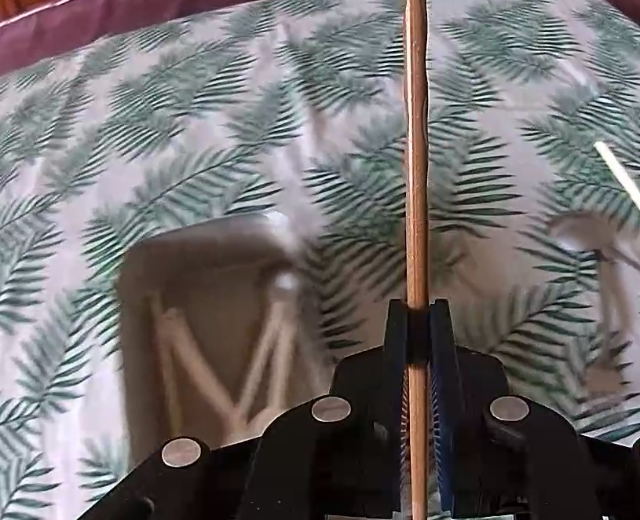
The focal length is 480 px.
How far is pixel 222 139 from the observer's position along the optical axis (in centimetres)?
44.7

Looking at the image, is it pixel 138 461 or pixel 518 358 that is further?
pixel 518 358

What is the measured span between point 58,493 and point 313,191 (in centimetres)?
31.4

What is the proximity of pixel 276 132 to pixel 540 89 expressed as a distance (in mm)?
280

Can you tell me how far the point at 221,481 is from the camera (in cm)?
7.9

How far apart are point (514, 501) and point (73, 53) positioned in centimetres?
73.1

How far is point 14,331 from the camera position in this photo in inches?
13.74

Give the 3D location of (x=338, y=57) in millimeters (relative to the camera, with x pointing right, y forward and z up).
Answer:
(15, 510, 225)

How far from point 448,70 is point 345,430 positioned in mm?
478

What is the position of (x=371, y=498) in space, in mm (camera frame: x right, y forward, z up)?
(7, 72, -39)

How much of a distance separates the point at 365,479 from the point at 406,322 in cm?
4.8

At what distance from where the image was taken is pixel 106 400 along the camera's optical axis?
31.2cm

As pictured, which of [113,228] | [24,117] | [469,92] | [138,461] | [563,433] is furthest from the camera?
[24,117]

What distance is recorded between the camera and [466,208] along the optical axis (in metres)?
0.37

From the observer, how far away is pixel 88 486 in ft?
0.91

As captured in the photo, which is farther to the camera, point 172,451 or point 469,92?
point 469,92

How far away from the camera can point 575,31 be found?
51.5 cm

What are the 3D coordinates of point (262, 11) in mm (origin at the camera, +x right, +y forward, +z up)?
(-90, 590, 329)

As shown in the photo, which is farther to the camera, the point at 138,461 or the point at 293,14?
the point at 293,14

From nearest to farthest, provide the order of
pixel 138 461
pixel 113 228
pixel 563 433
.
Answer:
pixel 563 433
pixel 138 461
pixel 113 228

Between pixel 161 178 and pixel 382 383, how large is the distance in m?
0.38

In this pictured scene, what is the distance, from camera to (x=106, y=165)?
445 millimetres

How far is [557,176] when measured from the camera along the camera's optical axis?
38.1cm
